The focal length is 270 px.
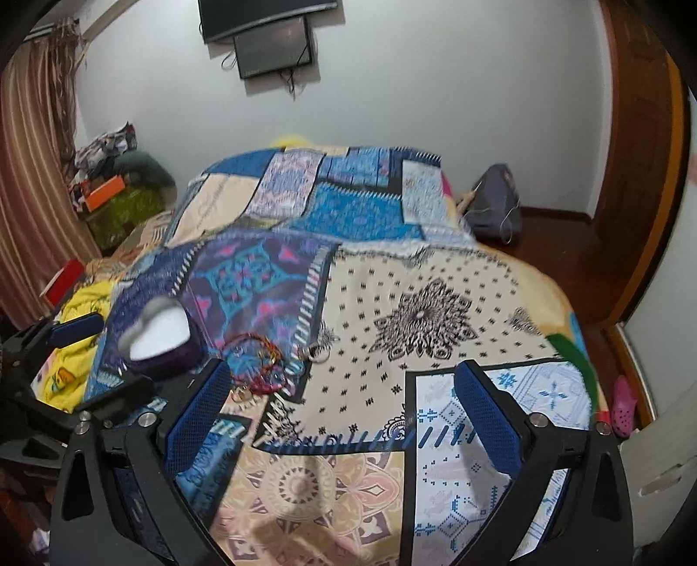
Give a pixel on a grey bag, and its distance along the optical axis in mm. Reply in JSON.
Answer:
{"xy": [495, 205], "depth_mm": 1176}

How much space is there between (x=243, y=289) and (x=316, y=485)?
0.749 ft

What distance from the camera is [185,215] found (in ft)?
1.993

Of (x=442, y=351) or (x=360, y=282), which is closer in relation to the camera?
(x=442, y=351)

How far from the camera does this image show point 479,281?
0.255m

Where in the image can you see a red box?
(65, 281)

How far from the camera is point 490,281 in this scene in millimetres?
256

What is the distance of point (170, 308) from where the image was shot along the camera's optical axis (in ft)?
0.905

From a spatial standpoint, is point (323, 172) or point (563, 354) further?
point (323, 172)

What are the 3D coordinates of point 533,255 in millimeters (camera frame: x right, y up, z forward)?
(1051, 177, 1176)

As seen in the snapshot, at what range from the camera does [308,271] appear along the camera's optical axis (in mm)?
316

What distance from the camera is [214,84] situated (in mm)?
1085

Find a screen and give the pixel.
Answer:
[275, 44]

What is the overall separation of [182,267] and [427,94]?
4.602 ft

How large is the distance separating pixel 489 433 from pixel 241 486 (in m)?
0.173

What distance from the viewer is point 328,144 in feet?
4.407

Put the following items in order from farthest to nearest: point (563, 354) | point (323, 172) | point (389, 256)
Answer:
point (323, 172), point (389, 256), point (563, 354)

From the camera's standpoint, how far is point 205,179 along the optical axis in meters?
0.686

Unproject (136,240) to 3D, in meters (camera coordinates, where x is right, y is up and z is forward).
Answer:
(-0.945, 0.219, 0.975)

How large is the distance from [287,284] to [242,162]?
633 millimetres

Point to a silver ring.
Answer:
(319, 354)
